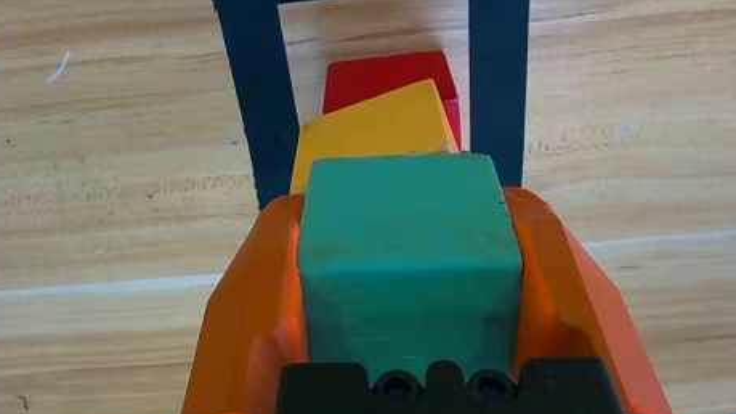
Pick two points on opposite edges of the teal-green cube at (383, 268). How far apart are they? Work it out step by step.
Actual span ≈ 3.8 cm
Edge pixels: (300, 272), (521, 263)
Span in pixels = sqrt((521 - 300)^2 + (272 - 263)^2) = 221 px
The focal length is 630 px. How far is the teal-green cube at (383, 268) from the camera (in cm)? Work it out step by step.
Distance from the camera = focal length * actual span / span in pixels = 630 * 3.8 / 221 = 10.8 cm
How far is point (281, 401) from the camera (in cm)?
7.4
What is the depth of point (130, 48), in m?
0.213
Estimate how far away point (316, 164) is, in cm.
13.2
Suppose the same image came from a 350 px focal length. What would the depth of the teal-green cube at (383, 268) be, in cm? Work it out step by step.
Distance from the camera = focal length * actual span / span in pixels = 350 * 3.8 / 221 = 6.0 cm
